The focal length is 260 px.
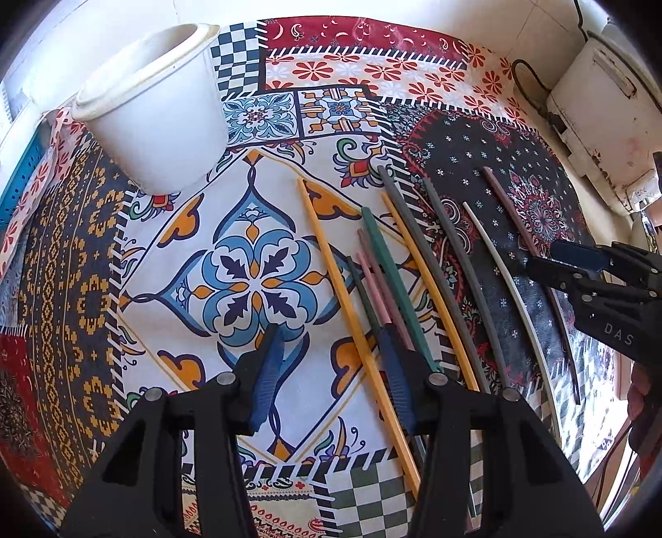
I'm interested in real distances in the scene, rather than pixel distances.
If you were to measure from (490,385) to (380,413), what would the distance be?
7.6cm

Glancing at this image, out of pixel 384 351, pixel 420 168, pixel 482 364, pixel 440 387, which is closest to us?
pixel 440 387

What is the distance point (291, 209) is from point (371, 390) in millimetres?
113

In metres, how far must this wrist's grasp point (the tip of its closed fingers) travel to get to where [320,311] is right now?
0.012

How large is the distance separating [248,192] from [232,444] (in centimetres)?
13.8

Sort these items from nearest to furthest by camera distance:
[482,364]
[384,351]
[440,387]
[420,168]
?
[440,387] < [384,351] < [482,364] < [420,168]

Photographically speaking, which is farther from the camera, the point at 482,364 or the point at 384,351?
the point at 482,364

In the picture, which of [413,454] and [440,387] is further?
[413,454]

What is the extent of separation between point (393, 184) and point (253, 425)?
15.1 centimetres

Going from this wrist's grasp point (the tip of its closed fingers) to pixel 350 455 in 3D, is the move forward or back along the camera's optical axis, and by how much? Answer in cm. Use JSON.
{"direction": "back", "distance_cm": 2.1}

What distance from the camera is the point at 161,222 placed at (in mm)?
139

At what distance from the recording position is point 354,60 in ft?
0.703

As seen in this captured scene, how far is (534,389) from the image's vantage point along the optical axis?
4.96 inches

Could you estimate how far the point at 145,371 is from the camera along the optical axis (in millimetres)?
111

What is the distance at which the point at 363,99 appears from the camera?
0.622 feet

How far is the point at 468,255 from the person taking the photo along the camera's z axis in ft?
0.498

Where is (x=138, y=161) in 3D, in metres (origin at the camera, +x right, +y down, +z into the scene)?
(-0.111, -0.061, 0.106)

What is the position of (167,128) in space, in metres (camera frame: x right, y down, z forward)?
(-0.087, -0.073, 0.100)

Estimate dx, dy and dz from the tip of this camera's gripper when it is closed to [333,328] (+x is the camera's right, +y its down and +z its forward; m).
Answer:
(0.001, -0.002, 0.000)

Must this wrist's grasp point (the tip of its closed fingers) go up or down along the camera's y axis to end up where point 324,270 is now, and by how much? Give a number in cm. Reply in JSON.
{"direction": "up", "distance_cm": 3.3}

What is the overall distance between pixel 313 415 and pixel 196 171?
16.2 cm

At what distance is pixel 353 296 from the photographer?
0.137 m

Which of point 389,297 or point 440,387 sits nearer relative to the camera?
point 440,387

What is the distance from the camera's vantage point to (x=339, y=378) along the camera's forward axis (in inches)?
4.83

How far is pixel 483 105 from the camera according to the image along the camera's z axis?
0.217 metres

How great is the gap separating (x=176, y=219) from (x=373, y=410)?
0.538ft

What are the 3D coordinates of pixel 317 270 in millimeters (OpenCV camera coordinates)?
(-7, 2, 139)
